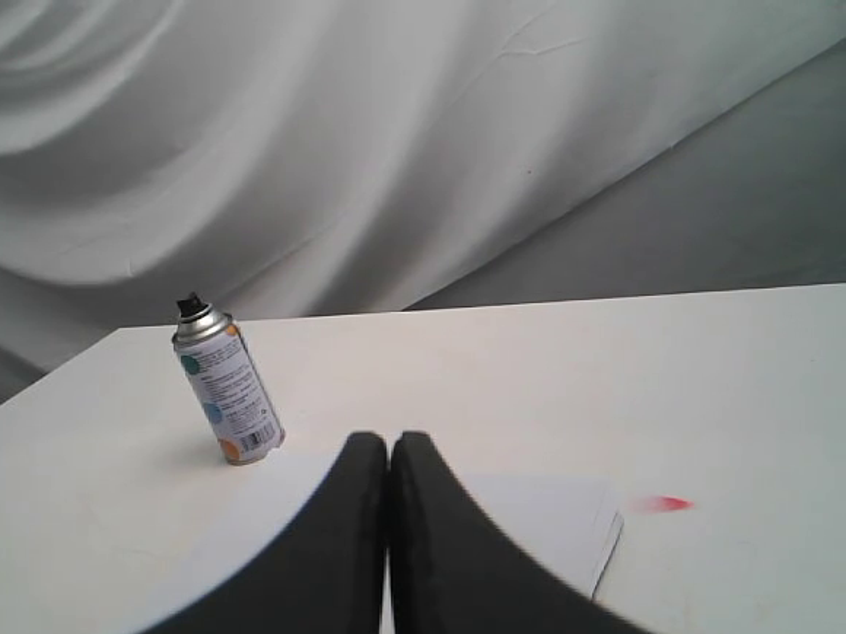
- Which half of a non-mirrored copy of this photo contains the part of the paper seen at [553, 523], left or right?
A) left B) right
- B
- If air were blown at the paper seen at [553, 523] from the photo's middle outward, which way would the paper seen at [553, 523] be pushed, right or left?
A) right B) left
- A
